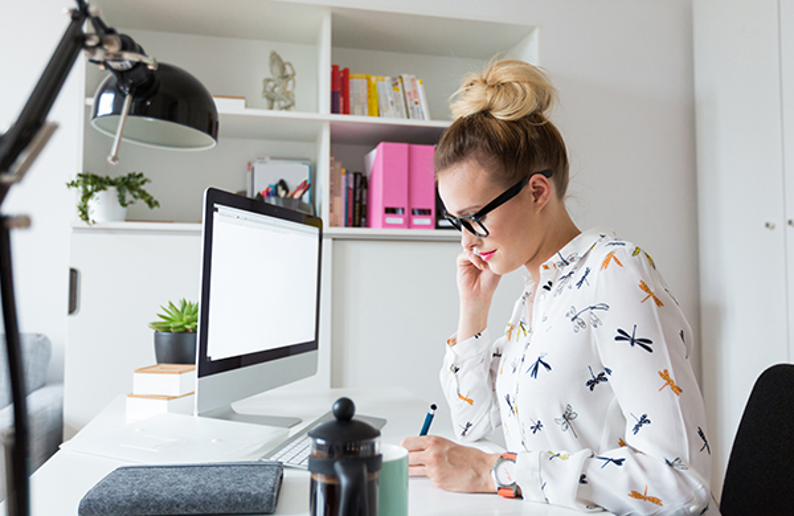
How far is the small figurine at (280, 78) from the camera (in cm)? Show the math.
Opposite edges: (274, 50), (272, 109)
True size ≈ 24.1 cm
Size in pixels = √((274 − 272)² + (109 − 50)²) = 59 px
Focal length ≈ 560 px
Distance = focal length × true size ÷ size in pixels = 560 × 24.1 ÷ 59 = 228.7 cm
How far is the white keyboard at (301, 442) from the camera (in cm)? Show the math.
Opposite edges: (262, 458), (386, 420)
True size ≈ 20.5 cm
Size in pixels = √((386 − 262)² + (458 − 420)²) = 130 px
Distance = focal length × true size ÷ size in pixels = 560 × 20.5 ÷ 130 = 88.3 cm
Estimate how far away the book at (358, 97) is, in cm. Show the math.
Opposite edges: (359, 74), (358, 115)
True size ≈ 16.8 cm
Size in pixels = √((359 − 358)² + (115 − 74)²) = 41 px
Distance = focal length × true size ÷ size in pixels = 560 × 16.8 ÷ 41 = 229.5 cm
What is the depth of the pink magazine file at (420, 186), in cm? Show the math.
Opposite edges: (422, 144), (422, 229)
True size ≈ 33.1 cm
Size in pixels = 229 − 144 = 85 px
Distance = focal length × true size ÷ size in pixels = 560 × 33.1 ÷ 85 = 218.1 cm
